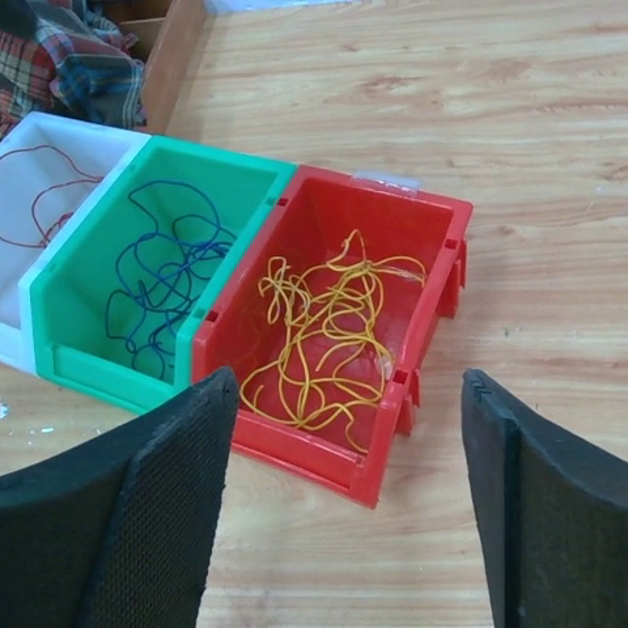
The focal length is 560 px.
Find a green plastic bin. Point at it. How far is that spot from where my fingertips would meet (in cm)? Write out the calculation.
Where the fingertips would meet: at (350, 384), depth ≈ 14.9 cm
Green plastic bin: at (87, 319), depth ≈ 37.7 cm
Ahead = object depth - fingertip depth = 37.7 - 14.9 = 22.8 cm
Right of the fingertips ≈ -18.7 cm
Down from the fingertips ≈ -1.3 cm
Distance = √(ahead² + right² + down²) = √(22.8² + (-18.7)² + (-1.3)²) = 29.5 cm
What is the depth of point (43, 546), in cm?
6.0
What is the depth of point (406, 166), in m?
0.472
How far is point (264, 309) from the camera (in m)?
0.355
